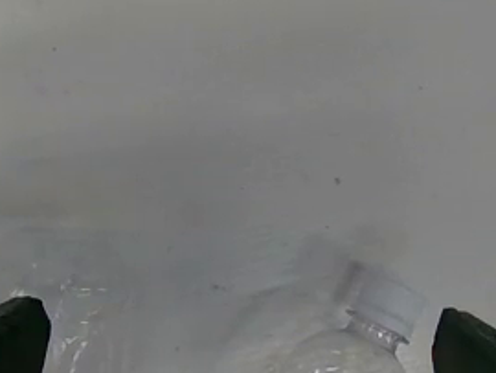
Any idea how wide the white cap at (390, 304) is in millimetres?
=> ~24 mm
